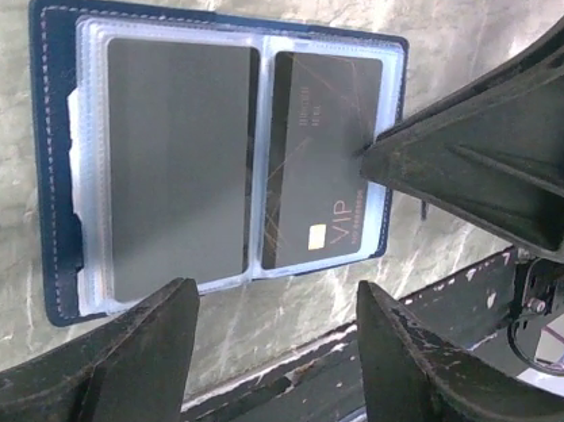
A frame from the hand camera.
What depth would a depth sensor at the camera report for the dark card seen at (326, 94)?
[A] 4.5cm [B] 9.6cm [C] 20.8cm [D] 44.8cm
C
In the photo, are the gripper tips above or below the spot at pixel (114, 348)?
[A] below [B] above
B
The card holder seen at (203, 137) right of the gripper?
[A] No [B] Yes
A
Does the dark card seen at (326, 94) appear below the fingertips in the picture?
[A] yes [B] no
B
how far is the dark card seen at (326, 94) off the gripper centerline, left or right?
Right by 0.9cm.
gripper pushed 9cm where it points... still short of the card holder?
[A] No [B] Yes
A
